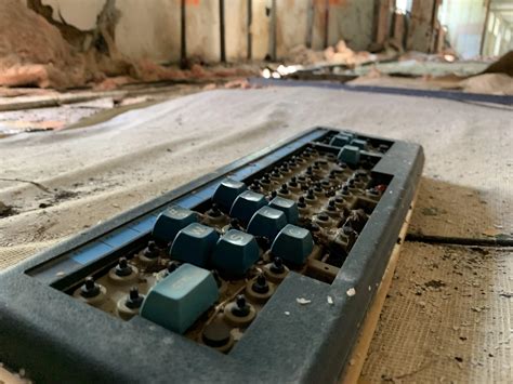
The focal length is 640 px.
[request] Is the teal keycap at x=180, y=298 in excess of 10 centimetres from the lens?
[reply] yes
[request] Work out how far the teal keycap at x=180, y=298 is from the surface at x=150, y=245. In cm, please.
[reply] 5.2
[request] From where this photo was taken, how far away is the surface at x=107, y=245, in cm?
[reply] 23.9
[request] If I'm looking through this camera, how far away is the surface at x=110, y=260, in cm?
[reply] 23.3
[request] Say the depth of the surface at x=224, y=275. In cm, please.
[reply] 22.9
